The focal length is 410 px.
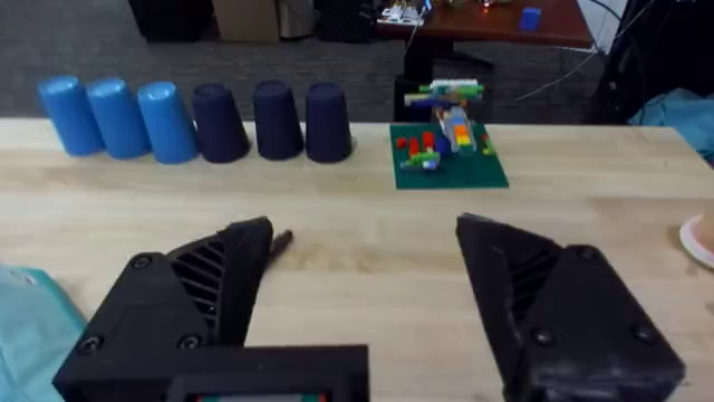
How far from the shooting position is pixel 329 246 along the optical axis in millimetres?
502

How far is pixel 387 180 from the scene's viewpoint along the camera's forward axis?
0.591 meters

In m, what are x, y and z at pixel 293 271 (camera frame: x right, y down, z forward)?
(-0.079, 0.090, 0.474)

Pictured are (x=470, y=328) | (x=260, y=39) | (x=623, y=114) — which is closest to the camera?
(x=470, y=328)

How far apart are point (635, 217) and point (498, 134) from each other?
0.232m

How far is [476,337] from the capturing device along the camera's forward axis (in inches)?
16.22

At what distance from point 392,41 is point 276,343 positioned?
10.179 feet

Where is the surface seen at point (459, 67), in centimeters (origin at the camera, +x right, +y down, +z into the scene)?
(66.5, -86.8, 278.5)

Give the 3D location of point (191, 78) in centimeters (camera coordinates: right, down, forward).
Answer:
(-114.5, -78.1, 274.2)

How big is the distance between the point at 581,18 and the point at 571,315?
150.9cm

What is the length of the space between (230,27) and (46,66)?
132.3 cm

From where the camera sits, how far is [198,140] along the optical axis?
636mm

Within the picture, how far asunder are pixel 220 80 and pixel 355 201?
247.9cm

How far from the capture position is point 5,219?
1.770 ft

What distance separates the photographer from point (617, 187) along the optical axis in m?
0.574

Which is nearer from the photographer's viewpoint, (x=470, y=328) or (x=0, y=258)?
(x=470, y=328)

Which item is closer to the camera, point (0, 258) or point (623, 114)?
point (0, 258)

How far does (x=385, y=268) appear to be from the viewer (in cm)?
47.5

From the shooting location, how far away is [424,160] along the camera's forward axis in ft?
1.901

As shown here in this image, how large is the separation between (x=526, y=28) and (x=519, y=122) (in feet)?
3.513

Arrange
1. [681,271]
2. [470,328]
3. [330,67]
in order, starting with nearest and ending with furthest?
1. [470,328]
2. [681,271]
3. [330,67]

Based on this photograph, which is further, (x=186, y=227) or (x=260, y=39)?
(x=260, y=39)

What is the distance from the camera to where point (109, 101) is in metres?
0.578
